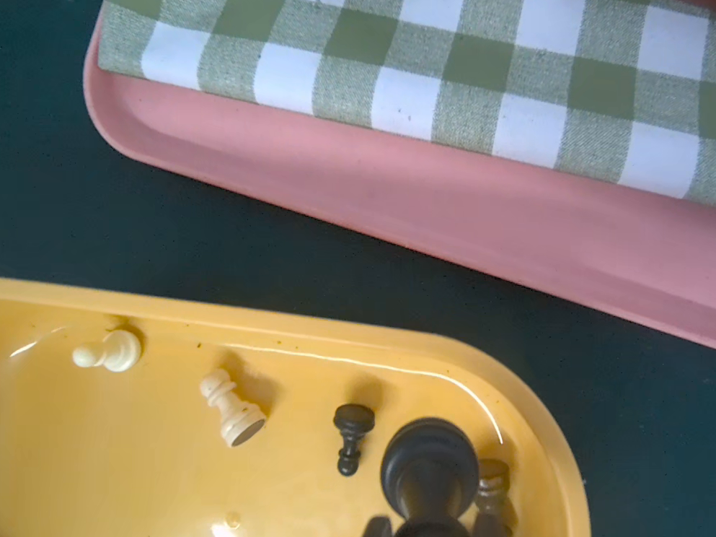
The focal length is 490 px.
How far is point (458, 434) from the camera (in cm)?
11.5
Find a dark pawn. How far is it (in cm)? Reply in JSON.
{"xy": [353, 417], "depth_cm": 18.6}
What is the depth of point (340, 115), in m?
0.192
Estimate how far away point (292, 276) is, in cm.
20.8
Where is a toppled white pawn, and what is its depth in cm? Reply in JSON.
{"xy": [243, 417], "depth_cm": 19.1}
